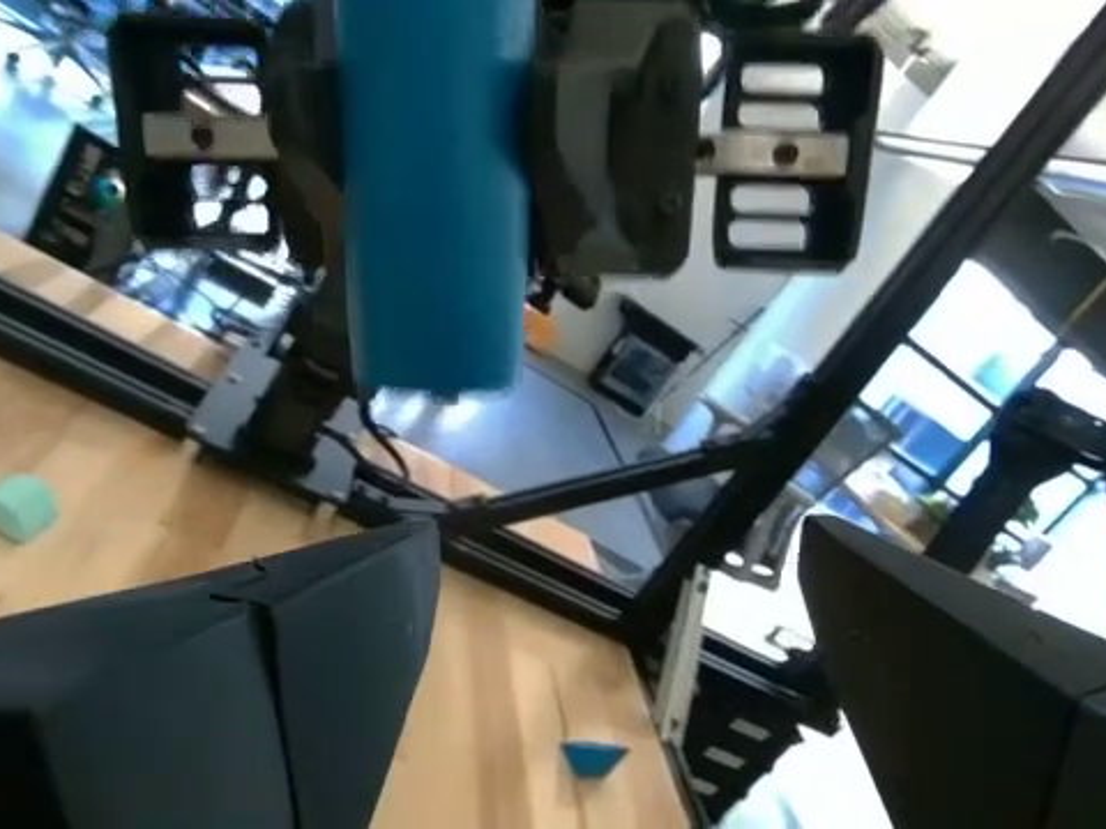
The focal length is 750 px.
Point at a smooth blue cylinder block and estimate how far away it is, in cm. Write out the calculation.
Location: (436, 54)
Edges: (346, 199), (528, 199)
Apparent span = 528 - 346 = 182 px
Real span: about 2.7 cm
Distance from the camera = focal length * real span / apparent span = 750 * 2.7 / 182 = 11.1 cm
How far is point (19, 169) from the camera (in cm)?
283.9
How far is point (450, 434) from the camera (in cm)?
314.7
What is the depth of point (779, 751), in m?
0.773
